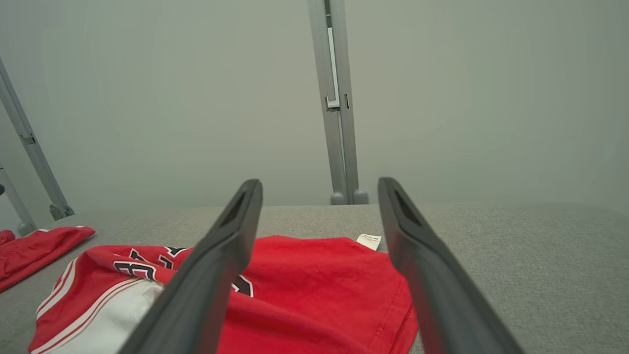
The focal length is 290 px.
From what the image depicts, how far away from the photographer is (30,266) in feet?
1.246

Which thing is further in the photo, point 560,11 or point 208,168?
point 208,168

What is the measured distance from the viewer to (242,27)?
60.8 cm

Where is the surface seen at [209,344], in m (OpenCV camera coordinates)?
(-0.024, 0.038, 0.068)

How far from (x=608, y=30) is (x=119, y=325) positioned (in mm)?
819

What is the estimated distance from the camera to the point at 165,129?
0.729 metres

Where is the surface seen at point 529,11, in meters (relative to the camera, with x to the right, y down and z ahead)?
(0.384, -0.296, 0.499)

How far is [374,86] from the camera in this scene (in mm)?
618

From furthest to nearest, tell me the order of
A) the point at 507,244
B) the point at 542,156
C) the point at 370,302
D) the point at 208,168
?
the point at 208,168
the point at 542,156
the point at 507,244
the point at 370,302

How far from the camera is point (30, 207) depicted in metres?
0.792

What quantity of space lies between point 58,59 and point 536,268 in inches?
40.27

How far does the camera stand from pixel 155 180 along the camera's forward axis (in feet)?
2.616

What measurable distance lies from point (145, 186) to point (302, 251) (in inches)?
26.24

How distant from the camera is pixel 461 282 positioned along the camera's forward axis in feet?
0.226

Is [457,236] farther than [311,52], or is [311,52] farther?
[311,52]

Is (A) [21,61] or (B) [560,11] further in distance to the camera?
(A) [21,61]

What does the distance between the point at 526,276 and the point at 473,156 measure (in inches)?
15.77

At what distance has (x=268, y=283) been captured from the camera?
0.297 meters

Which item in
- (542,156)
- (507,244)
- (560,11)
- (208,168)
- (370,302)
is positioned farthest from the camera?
(208,168)

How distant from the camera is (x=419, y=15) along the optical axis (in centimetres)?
54.3

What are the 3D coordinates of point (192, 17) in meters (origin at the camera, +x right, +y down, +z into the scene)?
(-0.264, -0.347, 0.610)

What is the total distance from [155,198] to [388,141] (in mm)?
658

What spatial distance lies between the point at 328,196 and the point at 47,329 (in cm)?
57.2
